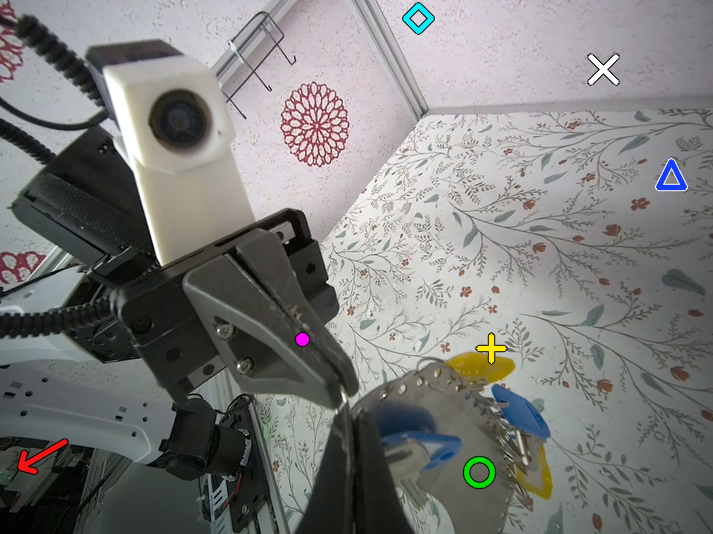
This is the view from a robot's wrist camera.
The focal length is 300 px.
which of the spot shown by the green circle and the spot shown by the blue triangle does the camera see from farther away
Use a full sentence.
Of the two, the spot shown by the green circle and the spot shown by the blue triangle, the farther is the spot shown by the blue triangle.
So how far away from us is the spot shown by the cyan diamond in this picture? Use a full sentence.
The estimated depth of the spot shown by the cyan diamond from the camera is 59.0 centimeters.
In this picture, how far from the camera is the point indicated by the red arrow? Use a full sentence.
The point indicated by the red arrow is at a depth of 98.7 centimeters.
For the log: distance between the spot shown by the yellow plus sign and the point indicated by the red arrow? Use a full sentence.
The distance of the spot shown by the yellow plus sign from the point indicated by the red arrow is about 150.1 centimeters.
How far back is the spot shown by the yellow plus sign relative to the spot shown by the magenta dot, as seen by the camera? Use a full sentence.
The camera's distance to the spot shown by the yellow plus sign is greater than its distance to the spot shown by the magenta dot by 25.4 centimeters.
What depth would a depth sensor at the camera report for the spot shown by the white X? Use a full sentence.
The z-distance from the camera to the spot shown by the white X is 43.6 centimeters.
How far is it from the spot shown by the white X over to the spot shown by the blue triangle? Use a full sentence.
The actual distance between the spot shown by the white X and the spot shown by the blue triangle is close to 20.3 centimeters.
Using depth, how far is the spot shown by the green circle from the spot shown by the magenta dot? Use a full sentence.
The segment joining the spot shown by the green circle and the spot shown by the magenta dot has a length of 9.8 centimeters.
